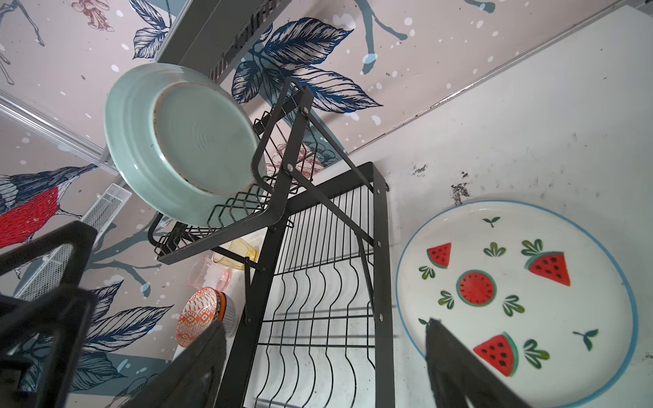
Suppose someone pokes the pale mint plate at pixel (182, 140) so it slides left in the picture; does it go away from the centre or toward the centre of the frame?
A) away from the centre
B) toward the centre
A
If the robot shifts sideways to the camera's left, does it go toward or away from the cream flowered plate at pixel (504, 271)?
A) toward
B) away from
B
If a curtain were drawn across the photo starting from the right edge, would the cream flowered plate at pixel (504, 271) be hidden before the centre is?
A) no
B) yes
B
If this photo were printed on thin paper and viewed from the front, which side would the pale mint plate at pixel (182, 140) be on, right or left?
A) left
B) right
A
